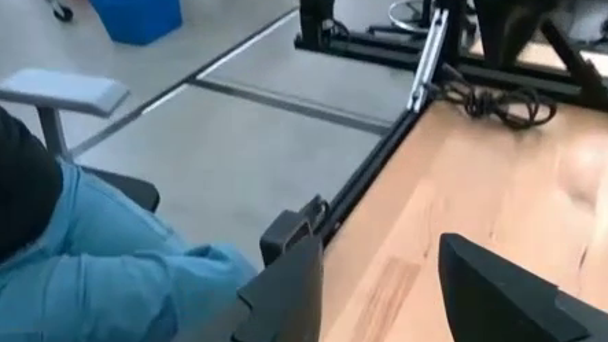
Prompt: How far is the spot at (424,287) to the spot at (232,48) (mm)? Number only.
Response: 2723

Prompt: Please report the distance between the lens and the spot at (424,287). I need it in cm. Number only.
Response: 40.8

